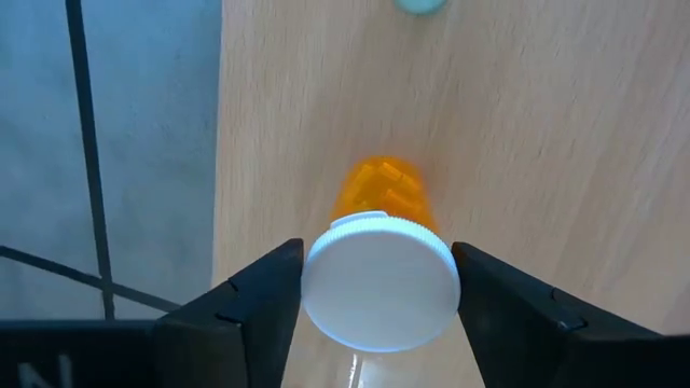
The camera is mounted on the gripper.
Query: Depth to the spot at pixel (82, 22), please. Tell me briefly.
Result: Looks like 1271 mm.
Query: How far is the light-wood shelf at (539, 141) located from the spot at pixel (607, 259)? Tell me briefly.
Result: I get 60 mm.
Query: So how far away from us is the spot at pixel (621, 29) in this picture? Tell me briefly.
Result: 123 mm, roughly.
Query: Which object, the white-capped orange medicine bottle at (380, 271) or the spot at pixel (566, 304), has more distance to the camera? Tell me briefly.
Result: Looks like the white-capped orange medicine bottle at (380, 271).
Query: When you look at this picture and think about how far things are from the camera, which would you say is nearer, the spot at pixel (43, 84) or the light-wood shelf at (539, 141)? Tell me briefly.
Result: The nearer one is the light-wood shelf at (539, 141).
